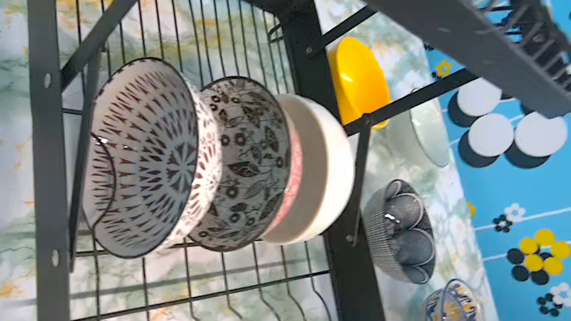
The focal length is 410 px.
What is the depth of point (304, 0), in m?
0.456
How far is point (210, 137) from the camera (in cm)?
23.7
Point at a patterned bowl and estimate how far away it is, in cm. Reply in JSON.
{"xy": [154, 168], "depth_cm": 27.3}
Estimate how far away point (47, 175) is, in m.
0.239
